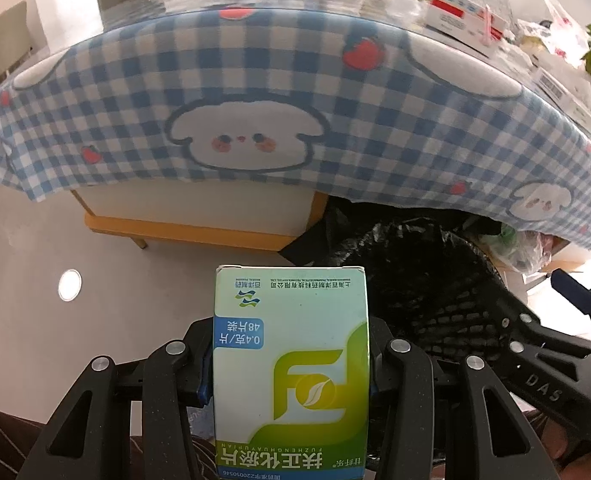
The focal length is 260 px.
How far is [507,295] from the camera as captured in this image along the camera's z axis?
9.63 inches

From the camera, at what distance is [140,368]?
68 mm

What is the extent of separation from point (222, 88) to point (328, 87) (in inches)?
2.70

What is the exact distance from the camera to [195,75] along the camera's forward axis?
13.7 centimetres

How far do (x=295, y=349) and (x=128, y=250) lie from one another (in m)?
0.593

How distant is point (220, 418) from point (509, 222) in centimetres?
35.6

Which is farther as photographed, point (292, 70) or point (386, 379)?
point (292, 70)

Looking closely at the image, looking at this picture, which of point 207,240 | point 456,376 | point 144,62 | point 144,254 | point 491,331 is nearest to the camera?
point 456,376

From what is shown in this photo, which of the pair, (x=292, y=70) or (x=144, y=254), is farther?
(x=144, y=254)

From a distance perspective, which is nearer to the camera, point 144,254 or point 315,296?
point 315,296

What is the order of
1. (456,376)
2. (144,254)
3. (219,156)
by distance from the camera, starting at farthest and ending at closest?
1. (144,254)
2. (219,156)
3. (456,376)

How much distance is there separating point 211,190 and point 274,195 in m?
0.076

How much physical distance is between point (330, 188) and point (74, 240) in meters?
0.684

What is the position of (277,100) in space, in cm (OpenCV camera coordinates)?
(-1.1, -9.2, 15.6)

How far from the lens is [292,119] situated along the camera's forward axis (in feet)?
0.553

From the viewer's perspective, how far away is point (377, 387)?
0.065 m

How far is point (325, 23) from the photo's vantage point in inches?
4.28

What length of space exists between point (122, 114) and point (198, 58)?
0.276 ft

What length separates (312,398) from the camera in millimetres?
66

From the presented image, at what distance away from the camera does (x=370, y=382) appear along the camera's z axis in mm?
69

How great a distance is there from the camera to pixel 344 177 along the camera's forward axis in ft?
0.708

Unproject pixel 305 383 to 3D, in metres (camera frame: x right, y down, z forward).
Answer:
(0.003, 0.041, 0.067)

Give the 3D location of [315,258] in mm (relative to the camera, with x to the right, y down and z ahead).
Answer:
(28, 26, 371)
